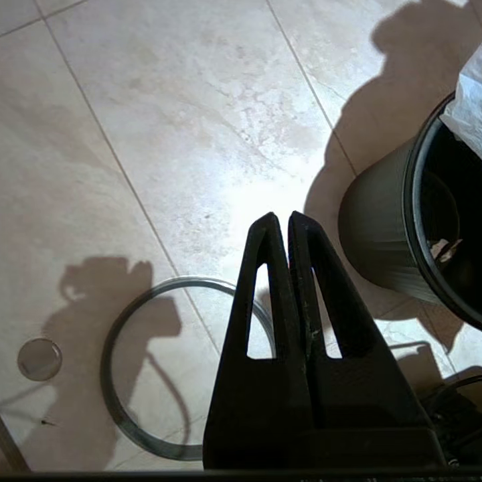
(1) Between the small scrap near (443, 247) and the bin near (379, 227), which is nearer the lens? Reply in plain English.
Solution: Should be the bin.
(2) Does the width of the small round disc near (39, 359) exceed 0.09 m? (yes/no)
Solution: No.
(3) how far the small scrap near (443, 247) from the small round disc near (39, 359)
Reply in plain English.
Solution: Roughly 0.601 m.
